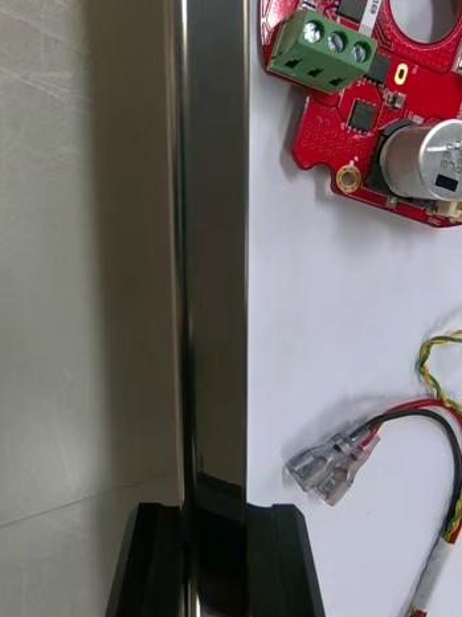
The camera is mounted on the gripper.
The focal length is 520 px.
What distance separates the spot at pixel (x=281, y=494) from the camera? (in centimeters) About 15.2 centimeters
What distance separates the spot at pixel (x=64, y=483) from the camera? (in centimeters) About 12.1 centimeters
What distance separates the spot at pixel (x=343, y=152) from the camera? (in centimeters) About 11.7 centimeters
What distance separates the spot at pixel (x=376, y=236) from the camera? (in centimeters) About 14.0 centimeters
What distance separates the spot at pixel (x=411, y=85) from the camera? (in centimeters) About 11.5 centimeters
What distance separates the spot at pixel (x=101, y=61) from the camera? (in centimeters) About 9.7 centimeters
